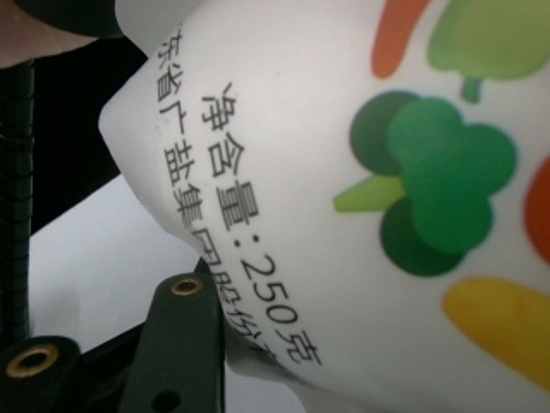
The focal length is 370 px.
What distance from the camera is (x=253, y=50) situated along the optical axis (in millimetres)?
64

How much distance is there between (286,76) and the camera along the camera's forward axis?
60 mm

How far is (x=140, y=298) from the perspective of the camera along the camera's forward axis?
22.9 centimetres

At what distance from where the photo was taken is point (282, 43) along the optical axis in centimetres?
6.0

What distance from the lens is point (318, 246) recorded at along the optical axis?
6.0cm

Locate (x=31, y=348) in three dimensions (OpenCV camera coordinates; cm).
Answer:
(-4.4, 2.6, 7.0)

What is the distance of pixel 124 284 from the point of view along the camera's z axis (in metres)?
0.244

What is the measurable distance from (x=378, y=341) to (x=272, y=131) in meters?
0.038

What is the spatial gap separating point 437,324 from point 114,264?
252mm

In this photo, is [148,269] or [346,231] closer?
[346,231]

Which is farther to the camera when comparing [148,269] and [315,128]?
[148,269]

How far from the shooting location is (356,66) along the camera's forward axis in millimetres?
53

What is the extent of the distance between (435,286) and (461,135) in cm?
2.1

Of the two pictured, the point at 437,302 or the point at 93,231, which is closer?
the point at 437,302

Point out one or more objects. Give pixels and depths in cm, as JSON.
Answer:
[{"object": "printed bag", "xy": [442, 198], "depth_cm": 4.9}]

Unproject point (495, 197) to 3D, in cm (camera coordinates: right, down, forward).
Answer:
(2.8, -0.1, 4.6)

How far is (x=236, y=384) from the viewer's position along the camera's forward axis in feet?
0.535

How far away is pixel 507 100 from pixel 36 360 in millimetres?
86
